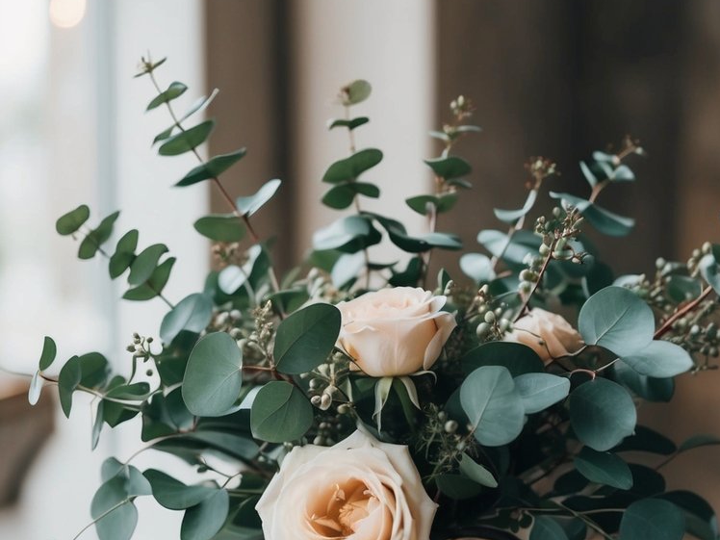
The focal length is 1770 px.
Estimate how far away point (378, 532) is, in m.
0.907
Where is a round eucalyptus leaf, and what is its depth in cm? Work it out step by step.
Location: (212, 375)
Opposite edges: (204, 414), (221, 333)
Apparent span = √((221 − 204)² + (414 − 333)²) = 83 px
Actual span ≈ 4.3 cm
Distance from the camera = focal length × actual span / apparent span = 1770 × 4.3 / 83 = 91.7 cm
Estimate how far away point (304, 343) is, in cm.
90.2
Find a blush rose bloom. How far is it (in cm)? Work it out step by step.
Location: (347, 517)
Opposite edges: (265, 533), (433, 501)
Apparent span = √((433 − 265)² + (533 − 501)²) = 171 px
Actual span ≈ 8.9 cm
Distance from the camera = focal length × actual span / apparent span = 1770 × 8.9 / 171 = 92.1 cm
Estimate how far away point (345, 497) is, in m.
0.925
